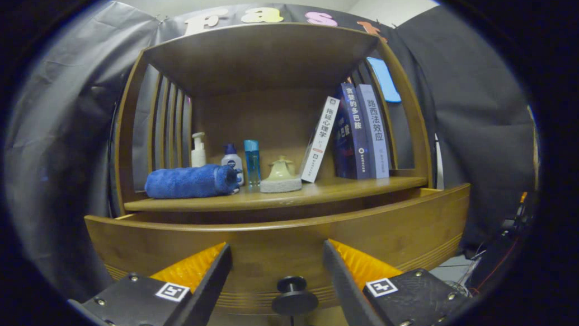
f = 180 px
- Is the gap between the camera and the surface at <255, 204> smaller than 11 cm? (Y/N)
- N
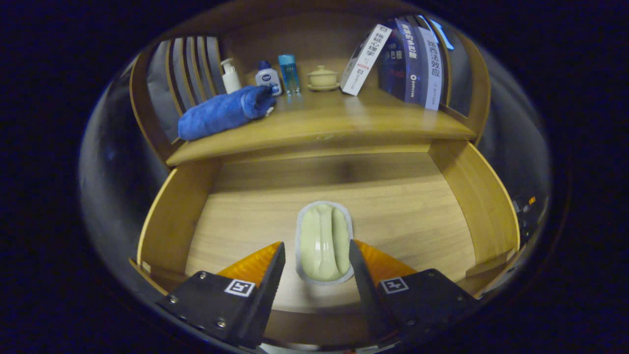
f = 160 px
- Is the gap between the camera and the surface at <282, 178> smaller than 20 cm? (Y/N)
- N
